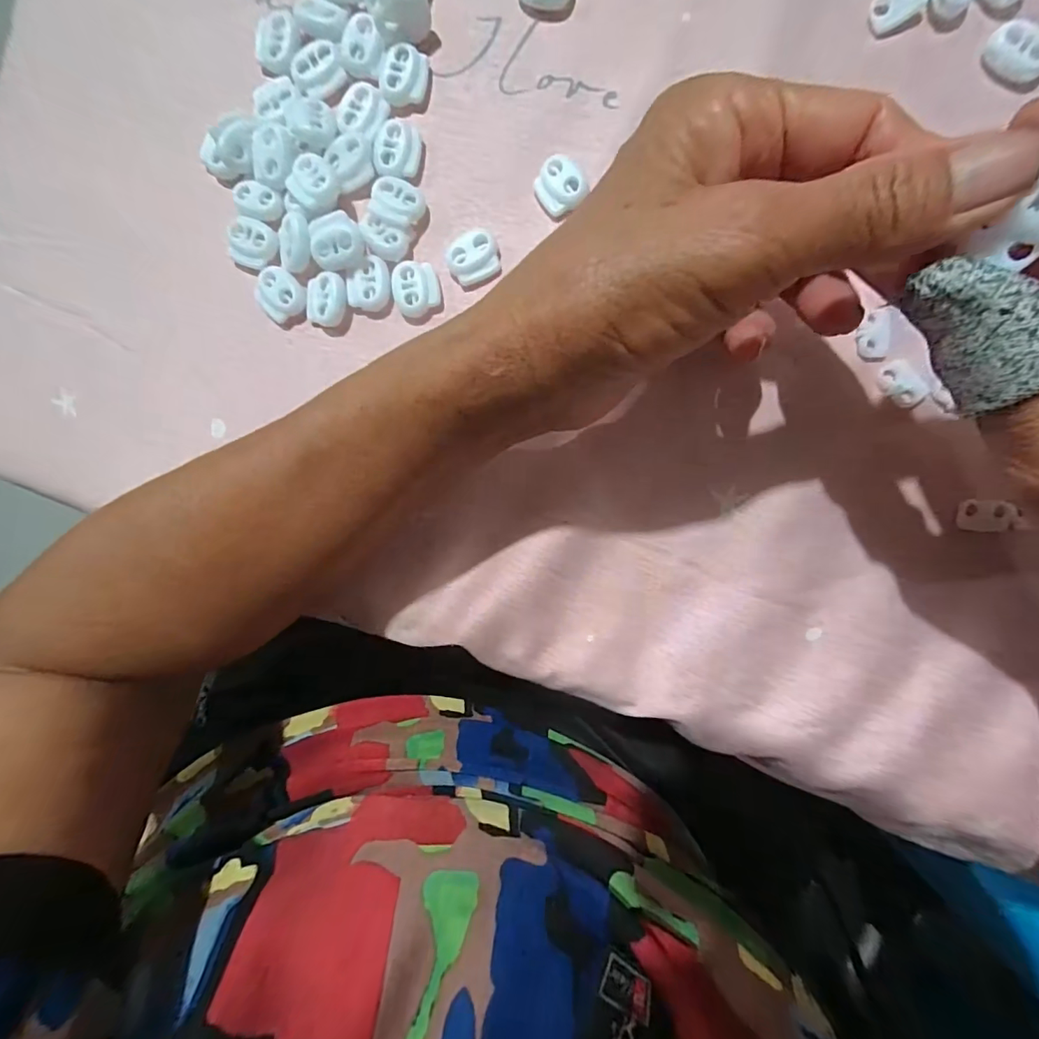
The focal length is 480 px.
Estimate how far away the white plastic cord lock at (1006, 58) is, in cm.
17.4
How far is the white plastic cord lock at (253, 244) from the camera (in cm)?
20.3
